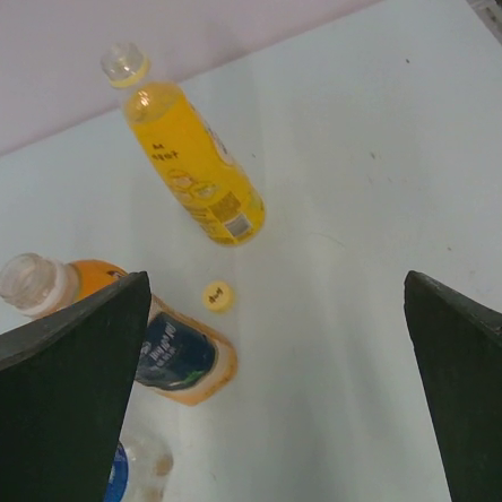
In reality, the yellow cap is 3.2 centimetres wide.
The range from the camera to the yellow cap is 41.9 centimetres.
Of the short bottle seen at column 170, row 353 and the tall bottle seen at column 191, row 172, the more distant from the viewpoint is the tall bottle.
